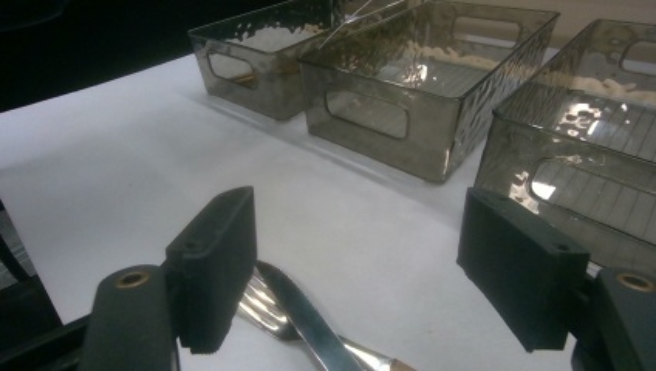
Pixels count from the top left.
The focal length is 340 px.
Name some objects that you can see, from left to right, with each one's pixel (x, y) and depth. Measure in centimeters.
- transparent gray plastic bin: [249, 61]; 33.9 cm
- metal fork: [259, 305]; 20.0 cm
- metal butter knife: [307, 320]; 17.9 cm
- transparent gray plastic bin: [415, 90]; 23.6 cm
- transparent gray plastic bin: [574, 146]; 17.7 cm

